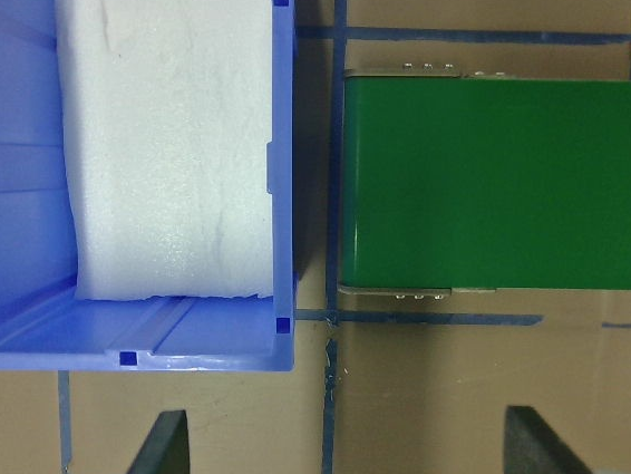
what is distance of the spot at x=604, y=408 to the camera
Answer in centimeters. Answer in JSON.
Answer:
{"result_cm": 47.0}
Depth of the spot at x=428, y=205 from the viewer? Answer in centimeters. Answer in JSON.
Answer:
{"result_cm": 37.1}
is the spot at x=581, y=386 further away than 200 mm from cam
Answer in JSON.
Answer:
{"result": true}
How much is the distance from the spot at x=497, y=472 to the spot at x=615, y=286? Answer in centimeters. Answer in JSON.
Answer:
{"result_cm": 21.1}
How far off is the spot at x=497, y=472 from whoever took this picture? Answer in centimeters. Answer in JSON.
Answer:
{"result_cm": 47.7}
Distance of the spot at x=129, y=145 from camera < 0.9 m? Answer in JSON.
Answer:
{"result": true}
